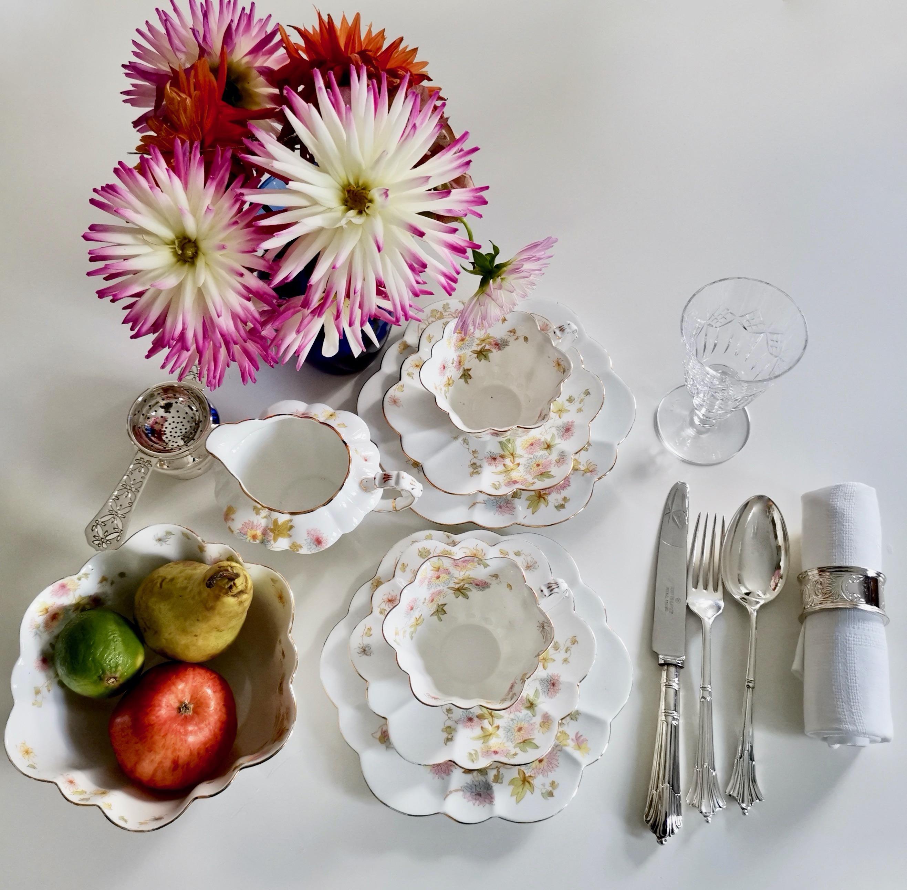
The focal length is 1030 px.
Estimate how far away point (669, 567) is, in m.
0.605
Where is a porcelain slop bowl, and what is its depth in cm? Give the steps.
Position in the image: (81, 723)
Edges: (10, 758), (290, 600)
Size in the image = sqrt((290 - 10)^2 + (758 - 600)^2) = 322 px
Physical size: about 16.6 cm
Distance = focal length * physical size / size in the image = 1030 * 16.6 / 322 = 53.1 cm
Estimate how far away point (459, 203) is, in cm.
44.8
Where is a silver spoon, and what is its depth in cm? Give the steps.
Position in the image: (754, 590)
Edges: (743, 810), (759, 494)
Size in the image = sqrt((759 - 743)^2 + (810 - 494)^2) = 316 px
Physical size: about 18.5 cm
Distance = focal length * physical size / size in the image = 1030 * 18.5 / 316 = 60.3 cm
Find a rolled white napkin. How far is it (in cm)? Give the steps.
Position in the image: (843, 632)
Edges: (840, 485), (847, 743)
Size in the image = sqrt((847 - 840)^2 + (743 - 485)^2) = 258 px
Physical size: about 14.4 cm
Distance = focal length * physical size / size in the image = 1030 * 14.4 / 258 = 57.5 cm
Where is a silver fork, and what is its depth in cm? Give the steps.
Position in the image: (706, 610)
Edges: (706, 515), (706, 820)
Size in the image = 820 - 515 = 305 px
Physical size: about 17.5 cm
Distance = focal length * physical size / size in the image = 1030 * 17.5 / 305 = 59.1 cm
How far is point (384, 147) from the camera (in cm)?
44.0
